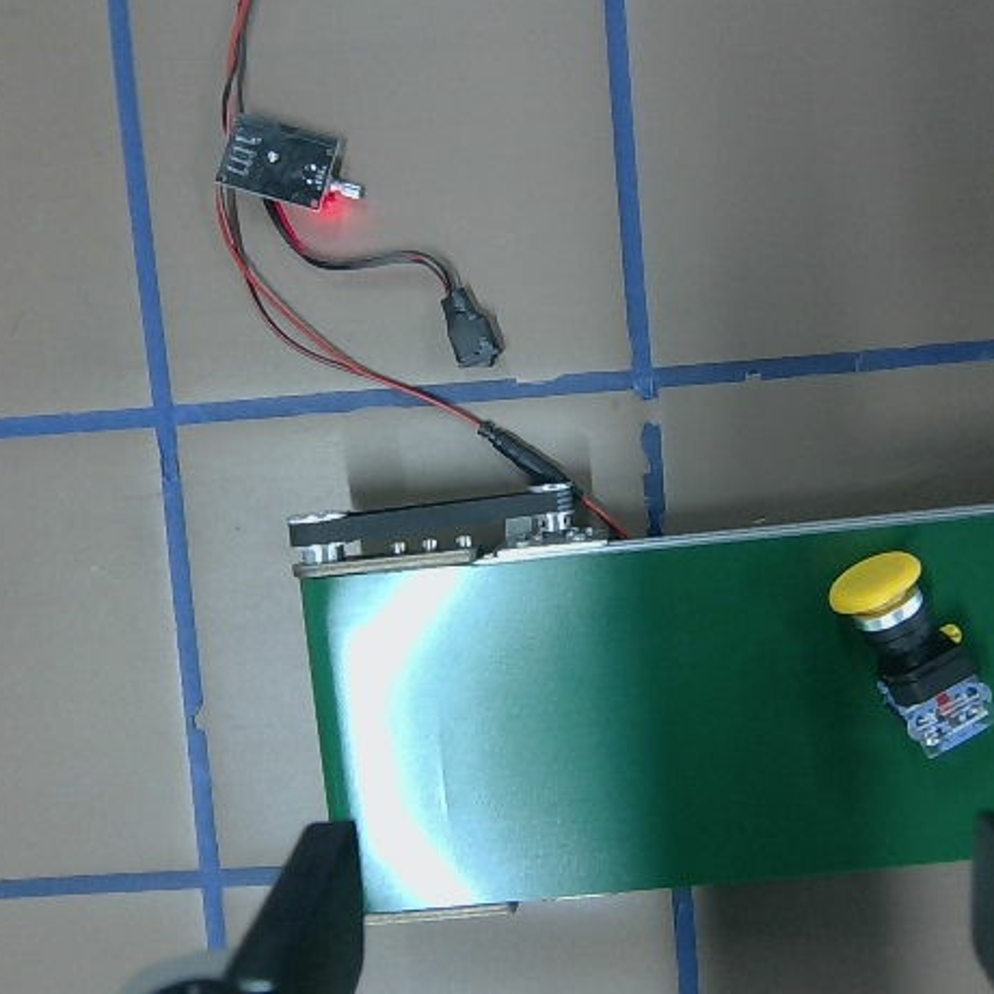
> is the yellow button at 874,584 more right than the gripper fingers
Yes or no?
Yes
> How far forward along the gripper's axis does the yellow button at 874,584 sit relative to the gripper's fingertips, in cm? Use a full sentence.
In the pointing direction, the distance still to close between the jaws and the yellow button at 874,584 is 25.2 centimeters.
